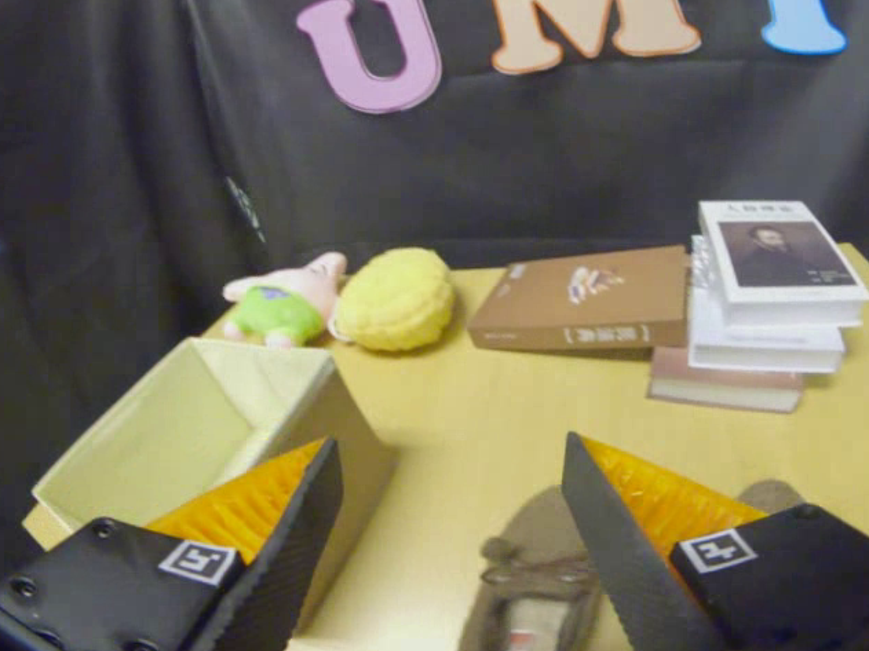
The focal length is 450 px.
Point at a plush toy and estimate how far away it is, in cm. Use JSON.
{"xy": [393, 310], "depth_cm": 55.4}
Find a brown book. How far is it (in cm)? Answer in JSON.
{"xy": [601, 299], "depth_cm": 50.9}
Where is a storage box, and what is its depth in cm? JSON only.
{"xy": [233, 402], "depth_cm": 44.0}
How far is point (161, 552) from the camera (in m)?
0.059
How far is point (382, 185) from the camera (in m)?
0.939
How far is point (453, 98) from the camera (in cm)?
78.7
